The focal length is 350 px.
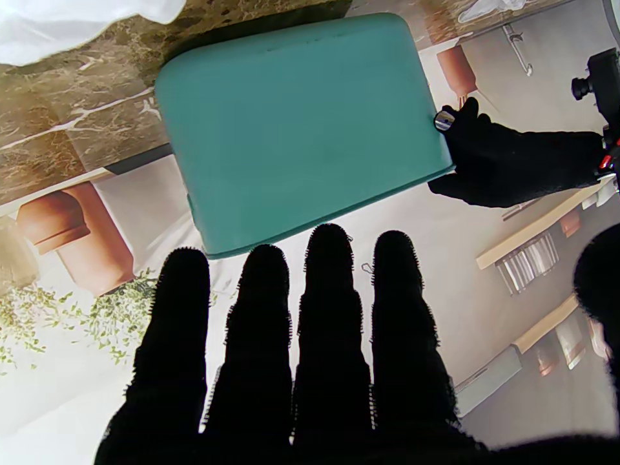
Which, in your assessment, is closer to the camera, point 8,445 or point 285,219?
point 285,219

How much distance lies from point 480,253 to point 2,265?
810 mm

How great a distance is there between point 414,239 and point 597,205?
1.674 ft

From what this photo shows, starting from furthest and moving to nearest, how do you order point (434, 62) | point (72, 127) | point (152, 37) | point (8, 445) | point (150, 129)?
point (434, 62) → point (8, 445) → point (150, 129) → point (72, 127) → point (152, 37)

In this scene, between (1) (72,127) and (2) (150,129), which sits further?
(2) (150,129)

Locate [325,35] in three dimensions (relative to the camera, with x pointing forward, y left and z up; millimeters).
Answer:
(261, -12, 146)

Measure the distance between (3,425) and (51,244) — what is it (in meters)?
0.26

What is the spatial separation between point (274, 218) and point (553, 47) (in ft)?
3.02

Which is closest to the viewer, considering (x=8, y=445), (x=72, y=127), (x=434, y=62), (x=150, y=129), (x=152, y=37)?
(x=152, y=37)

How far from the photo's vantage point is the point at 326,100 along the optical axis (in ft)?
0.85

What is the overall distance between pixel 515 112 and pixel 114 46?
80.6cm

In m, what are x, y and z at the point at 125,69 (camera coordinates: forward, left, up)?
(0.260, 0.131, 0.117)

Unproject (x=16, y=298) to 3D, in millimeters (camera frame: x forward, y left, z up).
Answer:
(514, 408, -91)

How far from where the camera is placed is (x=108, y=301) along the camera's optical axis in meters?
0.55

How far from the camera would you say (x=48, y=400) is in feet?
1.75

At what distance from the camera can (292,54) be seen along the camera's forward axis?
0.25 m

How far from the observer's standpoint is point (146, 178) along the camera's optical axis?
22.02 inches

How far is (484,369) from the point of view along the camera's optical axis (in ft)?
2.35

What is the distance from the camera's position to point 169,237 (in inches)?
22.54

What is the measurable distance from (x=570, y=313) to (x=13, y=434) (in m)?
1.06

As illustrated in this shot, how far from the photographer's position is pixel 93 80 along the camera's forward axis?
25.8 centimetres

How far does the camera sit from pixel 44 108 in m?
0.27

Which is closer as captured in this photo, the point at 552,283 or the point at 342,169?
the point at 342,169
